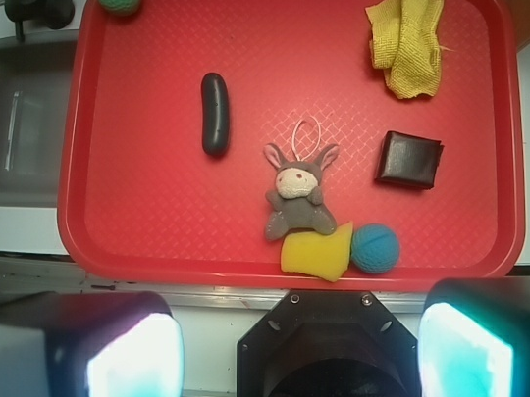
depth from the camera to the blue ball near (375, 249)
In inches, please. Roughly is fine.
10 in
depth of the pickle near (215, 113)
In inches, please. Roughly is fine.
11 in
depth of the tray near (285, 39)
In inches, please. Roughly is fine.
12 in
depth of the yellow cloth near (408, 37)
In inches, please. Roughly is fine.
11 in
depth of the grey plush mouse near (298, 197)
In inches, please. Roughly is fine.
10 in
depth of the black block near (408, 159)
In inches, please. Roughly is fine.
11 in
